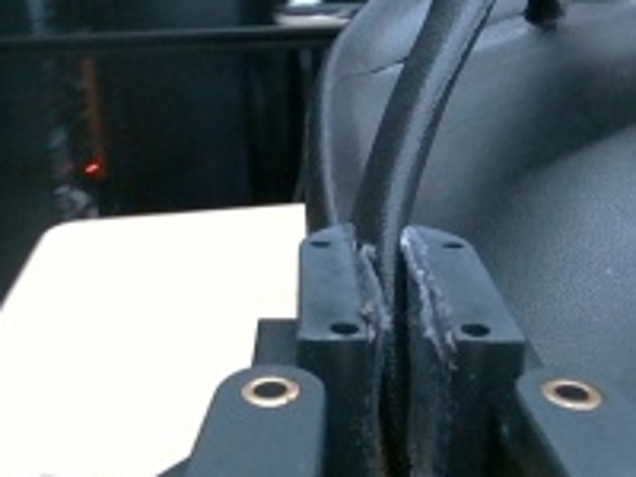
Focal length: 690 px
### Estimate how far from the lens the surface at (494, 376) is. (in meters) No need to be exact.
0.08m

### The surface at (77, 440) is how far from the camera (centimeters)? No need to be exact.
34cm

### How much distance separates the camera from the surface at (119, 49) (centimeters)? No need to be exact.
113cm

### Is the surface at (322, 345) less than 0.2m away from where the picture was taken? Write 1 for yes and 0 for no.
1

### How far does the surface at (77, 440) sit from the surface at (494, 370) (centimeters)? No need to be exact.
30cm

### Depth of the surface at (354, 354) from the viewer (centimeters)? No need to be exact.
8cm

